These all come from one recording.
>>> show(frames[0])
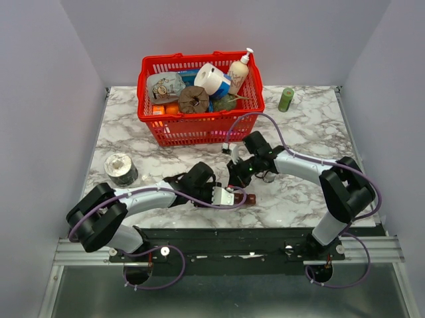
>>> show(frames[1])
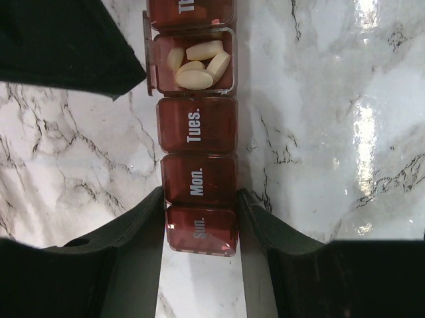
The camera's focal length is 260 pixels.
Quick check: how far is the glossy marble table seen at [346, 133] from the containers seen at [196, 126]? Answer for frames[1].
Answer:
74 mm
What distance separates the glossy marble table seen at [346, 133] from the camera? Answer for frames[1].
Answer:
129 mm
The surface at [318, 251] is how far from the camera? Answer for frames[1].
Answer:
41 mm
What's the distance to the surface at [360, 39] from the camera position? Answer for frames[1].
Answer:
117 mm
